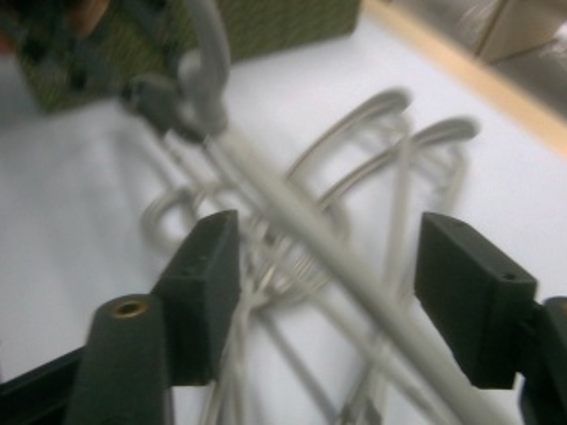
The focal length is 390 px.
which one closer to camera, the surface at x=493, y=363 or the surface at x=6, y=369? The surface at x=493, y=363.
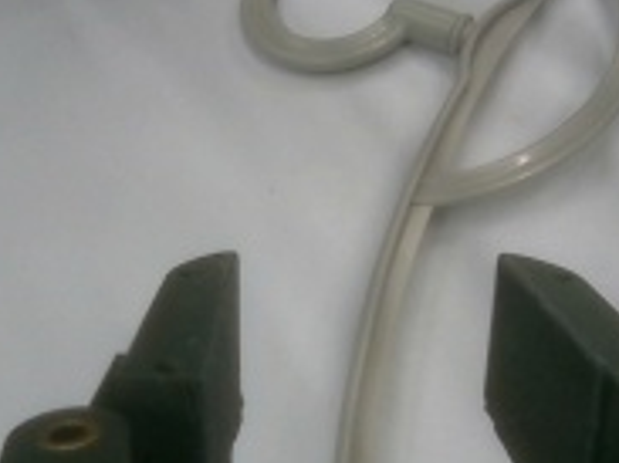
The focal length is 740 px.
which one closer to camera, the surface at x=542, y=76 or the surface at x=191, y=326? The surface at x=191, y=326.
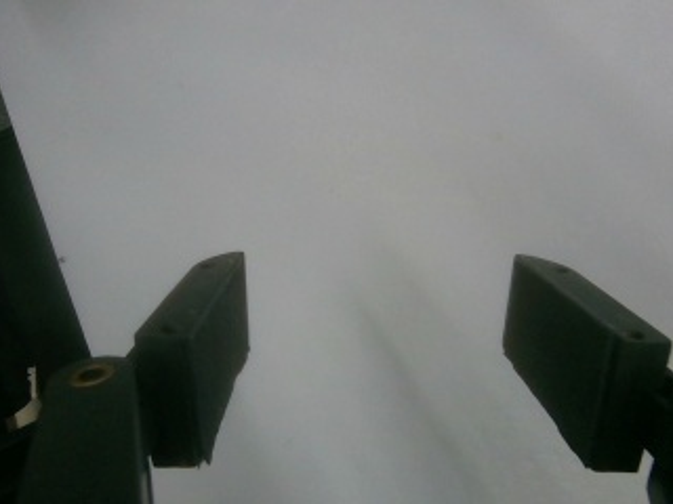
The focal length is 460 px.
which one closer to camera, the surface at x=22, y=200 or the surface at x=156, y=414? The surface at x=156, y=414.
